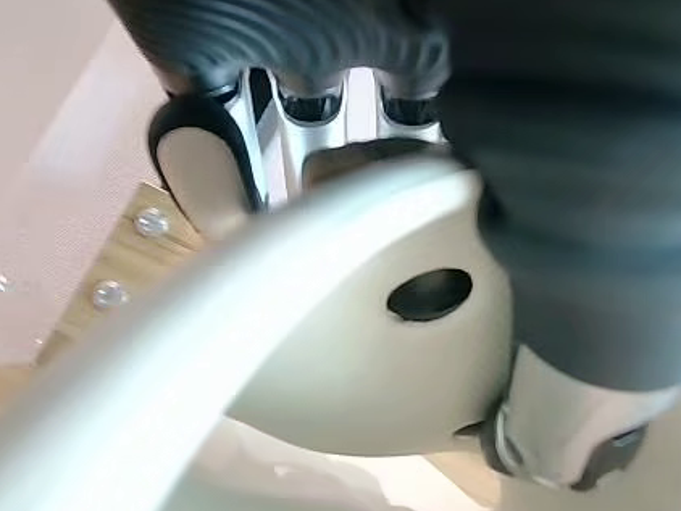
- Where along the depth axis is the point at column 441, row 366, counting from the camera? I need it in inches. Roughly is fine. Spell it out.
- three inches
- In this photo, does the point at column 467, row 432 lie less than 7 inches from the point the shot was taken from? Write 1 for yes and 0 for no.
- 1
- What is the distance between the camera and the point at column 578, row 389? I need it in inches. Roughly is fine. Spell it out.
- two inches
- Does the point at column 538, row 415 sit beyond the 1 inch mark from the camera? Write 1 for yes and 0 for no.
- 1
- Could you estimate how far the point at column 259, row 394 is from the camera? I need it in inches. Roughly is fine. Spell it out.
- three inches
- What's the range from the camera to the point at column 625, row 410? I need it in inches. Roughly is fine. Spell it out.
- two inches
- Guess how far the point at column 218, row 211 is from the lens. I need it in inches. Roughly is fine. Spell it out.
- five inches
